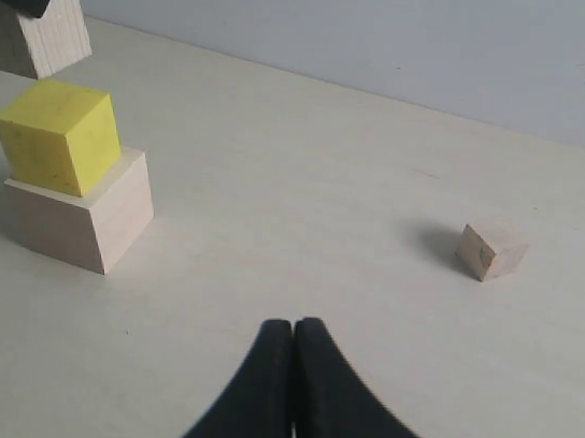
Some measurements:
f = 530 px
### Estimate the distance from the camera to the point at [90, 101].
Close to 40.3 cm.

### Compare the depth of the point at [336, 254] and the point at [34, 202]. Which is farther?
I think the point at [336, 254].

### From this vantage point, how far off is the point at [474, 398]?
Roughly 40.3 cm.

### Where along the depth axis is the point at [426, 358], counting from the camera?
Around 42.6 cm.

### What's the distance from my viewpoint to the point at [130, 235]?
That's 48.4 cm.

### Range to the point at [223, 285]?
It's roughly 46.3 cm from the lens.

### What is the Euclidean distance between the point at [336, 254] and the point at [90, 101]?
~24.9 cm

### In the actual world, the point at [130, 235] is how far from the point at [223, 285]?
Roughly 10.0 cm.

